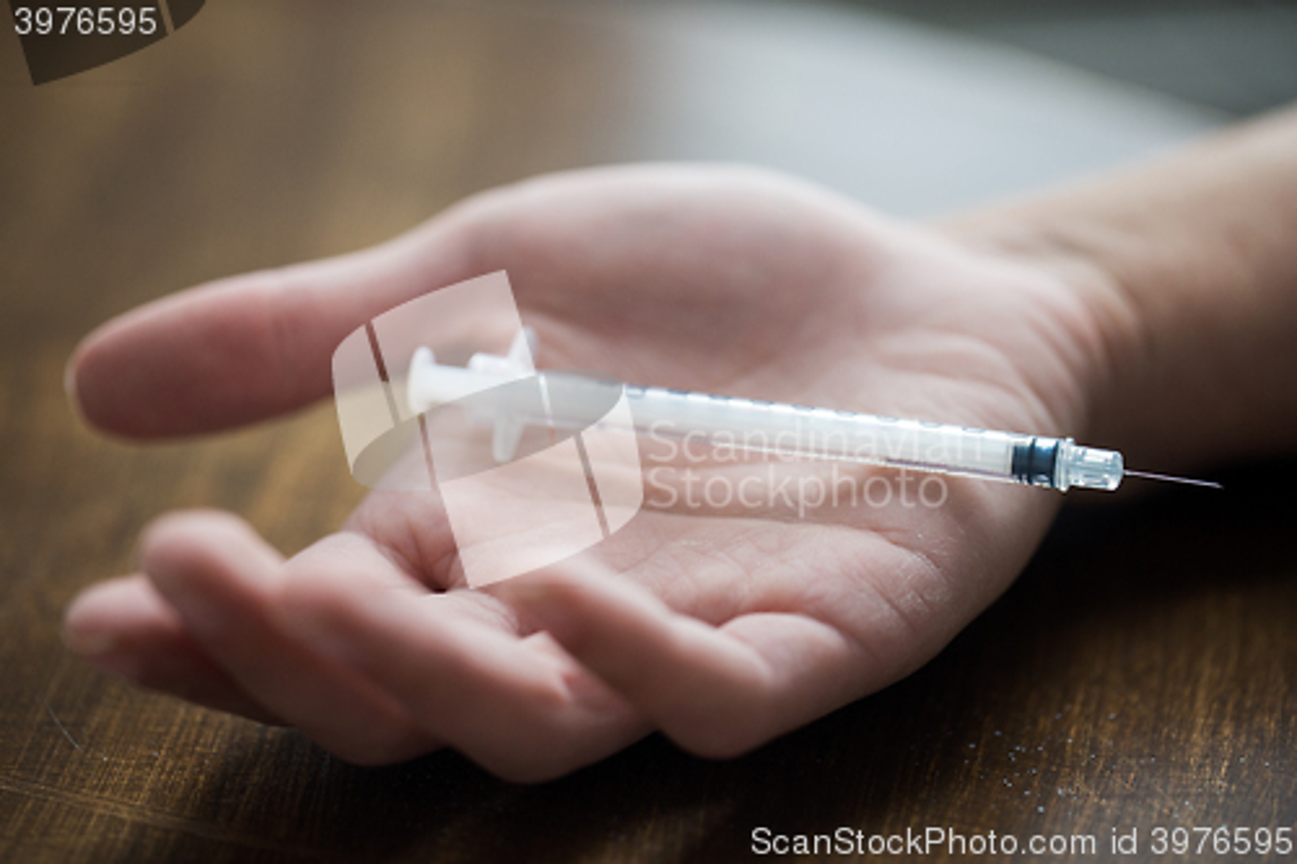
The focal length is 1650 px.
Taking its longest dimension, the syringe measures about 11.3 centimeters.
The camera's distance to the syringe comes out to 23.0 centimeters.
